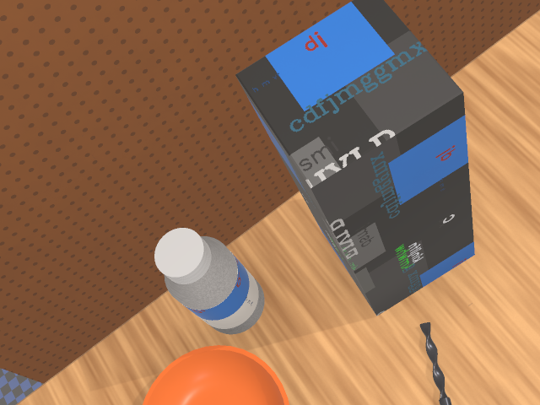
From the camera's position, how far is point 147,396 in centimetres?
48.8

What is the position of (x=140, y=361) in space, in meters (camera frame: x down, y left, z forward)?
(0.110, 0.089, 0.522)

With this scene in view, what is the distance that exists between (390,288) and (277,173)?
630 millimetres

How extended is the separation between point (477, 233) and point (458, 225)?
0.226ft

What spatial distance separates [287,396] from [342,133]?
20.8 centimetres

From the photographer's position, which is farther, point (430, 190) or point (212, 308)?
point (212, 308)

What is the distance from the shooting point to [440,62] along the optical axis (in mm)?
1115

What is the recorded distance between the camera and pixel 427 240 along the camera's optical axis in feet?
1.403

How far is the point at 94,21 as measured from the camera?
699 millimetres

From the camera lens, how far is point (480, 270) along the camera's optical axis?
1.591 ft

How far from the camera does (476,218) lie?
1.639 feet

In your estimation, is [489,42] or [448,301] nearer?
[448,301]

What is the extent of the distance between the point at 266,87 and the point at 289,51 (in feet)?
0.067

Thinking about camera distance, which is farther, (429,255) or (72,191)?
(72,191)

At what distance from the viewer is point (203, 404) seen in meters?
0.494

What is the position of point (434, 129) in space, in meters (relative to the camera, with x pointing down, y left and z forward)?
(-0.032, -0.071, 0.326)

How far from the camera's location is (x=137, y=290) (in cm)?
109.5

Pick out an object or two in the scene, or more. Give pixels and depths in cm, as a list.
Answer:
- bottle (209, 280): 44.0 cm
